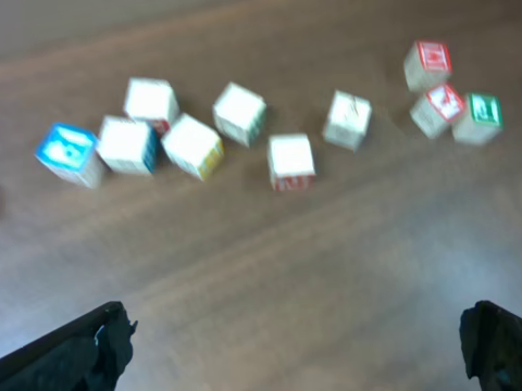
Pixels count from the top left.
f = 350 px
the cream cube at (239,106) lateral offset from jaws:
Left: 4.9 cm.
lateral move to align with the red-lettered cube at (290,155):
Left: 0.8 cm.
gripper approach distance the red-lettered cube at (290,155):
18.6 cm.
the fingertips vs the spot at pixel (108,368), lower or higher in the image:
Higher.
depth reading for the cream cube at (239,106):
28.0 cm.
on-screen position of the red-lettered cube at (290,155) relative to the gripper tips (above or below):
Above.
